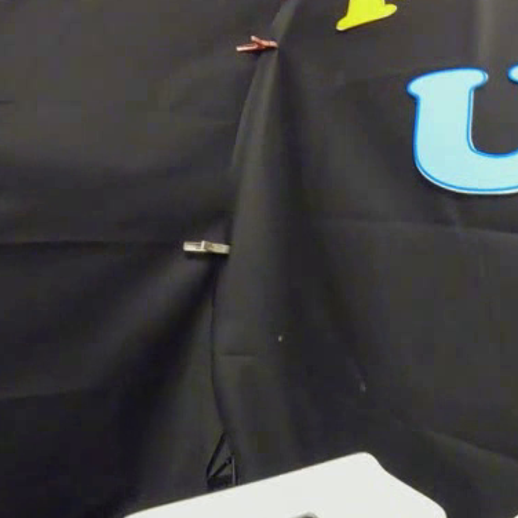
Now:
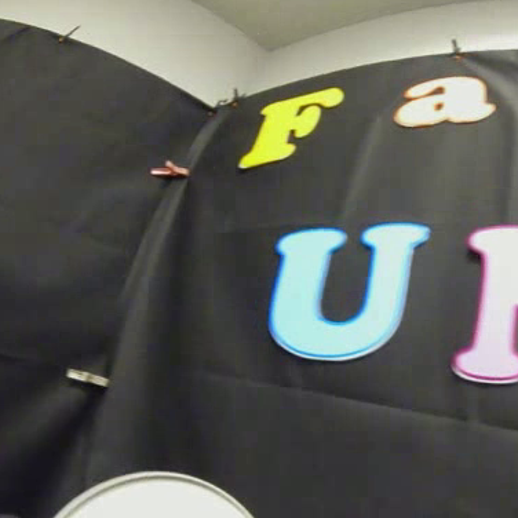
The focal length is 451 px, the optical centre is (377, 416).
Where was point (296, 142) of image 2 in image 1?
[397, 2]
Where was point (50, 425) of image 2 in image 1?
[170, 302]
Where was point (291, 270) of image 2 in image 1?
[430, 109]
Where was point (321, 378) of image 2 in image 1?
[485, 218]
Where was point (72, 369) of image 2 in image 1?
[187, 242]
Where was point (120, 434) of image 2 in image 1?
[250, 299]
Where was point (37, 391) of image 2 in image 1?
[151, 270]
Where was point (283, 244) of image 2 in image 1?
[414, 86]
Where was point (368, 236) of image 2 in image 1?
[515, 73]
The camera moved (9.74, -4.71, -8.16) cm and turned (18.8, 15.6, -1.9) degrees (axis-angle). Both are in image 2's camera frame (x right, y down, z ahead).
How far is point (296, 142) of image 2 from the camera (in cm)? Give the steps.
Match in image 1: (397, 2)
Lens distortion: too large to triangulate
Depth by eye ≈ 100.2 cm
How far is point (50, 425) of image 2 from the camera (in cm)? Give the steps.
Match in image 1: (170, 302)
Lens distortion: too large to triangulate
Depth by eye ≈ 94.1 cm
